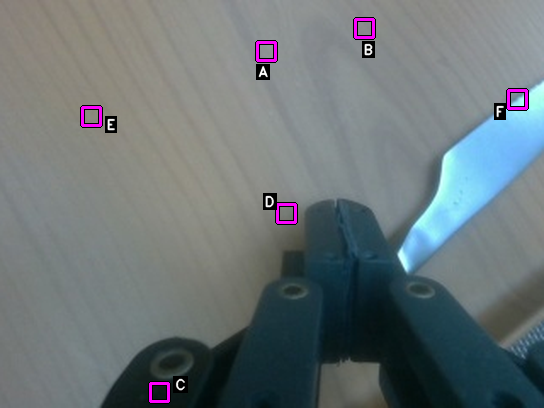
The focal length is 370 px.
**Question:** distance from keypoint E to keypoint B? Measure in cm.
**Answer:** Around 9.2 cm, point to point.

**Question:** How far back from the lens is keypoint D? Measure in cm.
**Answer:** I'd estimate 11.5 cm.

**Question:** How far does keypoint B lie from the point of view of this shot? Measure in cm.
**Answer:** Maybe 12.4 cm.

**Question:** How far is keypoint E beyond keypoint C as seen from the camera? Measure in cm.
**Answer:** Just about 6.3 cm.

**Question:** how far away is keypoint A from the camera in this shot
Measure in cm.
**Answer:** It's roughly 12.0 cm from the lens.

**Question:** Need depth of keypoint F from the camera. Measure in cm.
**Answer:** Approximately 12.5 cm.

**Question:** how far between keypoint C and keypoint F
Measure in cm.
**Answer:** That's roughly 14.2 cm.

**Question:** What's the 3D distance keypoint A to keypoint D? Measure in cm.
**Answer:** About 5.3 cm.

